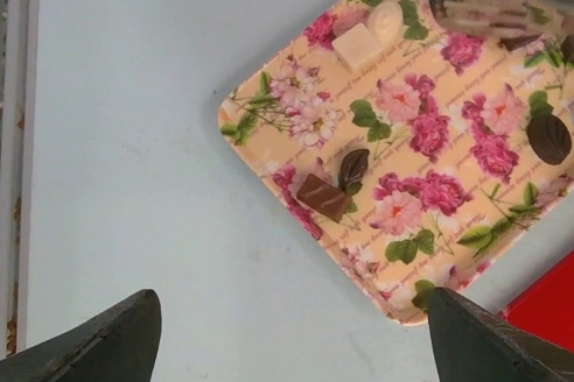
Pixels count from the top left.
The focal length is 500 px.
> Now find how far the chocolate located at (551, 138) is from the floral tray located at (457, 209). Roughly is fine. Answer in a sentence.
Between the floral tray and the chocolate, the distance is 80 mm.
> How much length does the chocolate have? Roughly is fine. Answer in a sentence.
The actual length of the chocolate is close to 36 mm.
> Distance of the chocolate from the lens? Roughly is fine. Answer in a sentence.
The chocolate has a depth from the camera of 346 mm.
> What's the camera depth reading for the floral tray? Roughly is fine. Answer in a sentence.
The floral tray sits 356 mm from the camera.
